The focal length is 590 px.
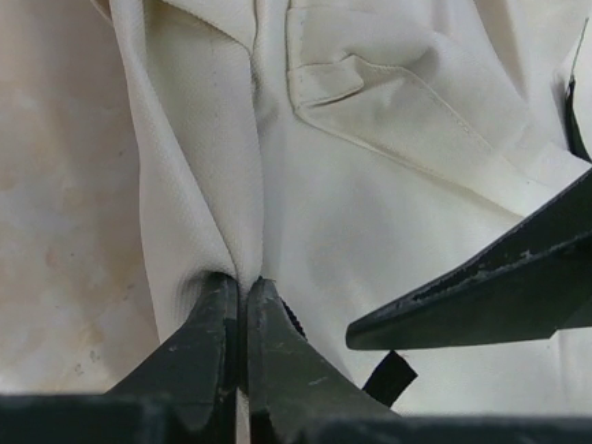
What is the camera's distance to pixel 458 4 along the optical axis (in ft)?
0.862

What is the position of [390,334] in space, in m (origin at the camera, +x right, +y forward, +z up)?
(0.026, 0.169, -0.031)

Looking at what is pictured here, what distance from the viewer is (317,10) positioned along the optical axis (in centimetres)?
21.4

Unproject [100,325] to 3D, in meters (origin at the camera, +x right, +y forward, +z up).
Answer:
(-0.071, 0.209, -0.038)

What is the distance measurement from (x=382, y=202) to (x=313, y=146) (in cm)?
4.2

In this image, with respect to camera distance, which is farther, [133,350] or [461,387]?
[461,387]

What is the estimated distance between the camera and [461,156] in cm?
26.2

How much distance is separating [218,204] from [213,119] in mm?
23

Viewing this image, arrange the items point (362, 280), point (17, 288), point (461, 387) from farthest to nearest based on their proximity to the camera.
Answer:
point (461, 387)
point (362, 280)
point (17, 288)

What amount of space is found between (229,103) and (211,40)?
0.019 metres

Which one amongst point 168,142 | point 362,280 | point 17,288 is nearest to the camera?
point 168,142

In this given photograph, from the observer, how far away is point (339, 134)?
23.6cm

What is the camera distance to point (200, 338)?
0.099 m

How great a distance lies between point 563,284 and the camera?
15.5 centimetres

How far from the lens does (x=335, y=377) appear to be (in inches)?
3.39

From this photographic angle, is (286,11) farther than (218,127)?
Yes

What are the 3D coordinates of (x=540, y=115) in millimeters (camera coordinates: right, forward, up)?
(127, 319, 56)

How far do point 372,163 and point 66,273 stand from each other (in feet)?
0.422

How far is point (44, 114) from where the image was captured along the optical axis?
0.194 m

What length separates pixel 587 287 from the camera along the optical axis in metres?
0.158

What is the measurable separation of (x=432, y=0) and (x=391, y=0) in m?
0.026

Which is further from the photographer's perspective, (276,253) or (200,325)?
(276,253)

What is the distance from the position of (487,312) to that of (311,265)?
0.082 m
